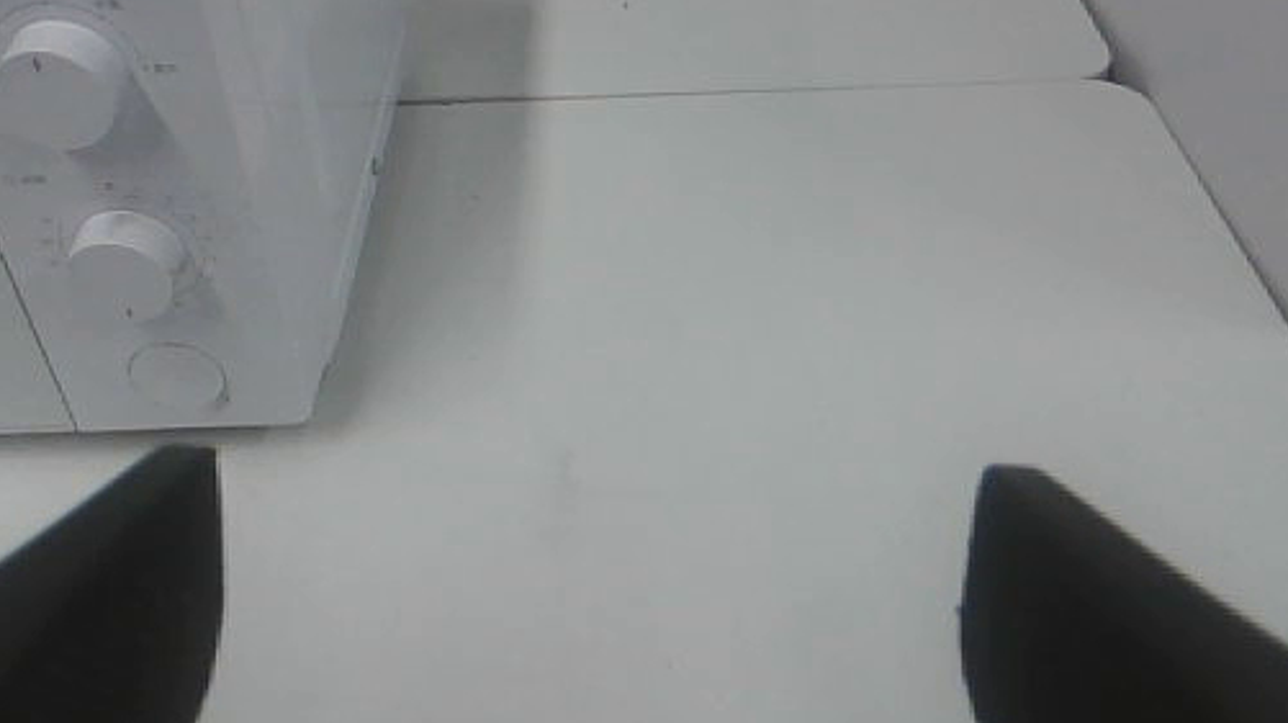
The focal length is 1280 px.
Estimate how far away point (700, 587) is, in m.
0.457
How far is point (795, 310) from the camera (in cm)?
56.6
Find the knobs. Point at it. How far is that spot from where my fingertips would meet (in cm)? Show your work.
Where the fingertips would meet: pixel (609, 544), depth ~ 12.0 cm
Knobs: pixel (55, 78), depth ~ 38.7 cm
Ahead = object depth - fingertip depth = 38.7 - 12.0 = 26.7 cm
Right of the fingertips ~ -16.5 cm
Down from the fingertips ~ -7.1 cm
Total distance = sqrt(ahead**2 + right**2 + down**2) = sqrt(26.7**2 + (-16.5)**2 + (-7.1)**2) = 32.2 cm
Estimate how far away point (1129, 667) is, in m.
0.097
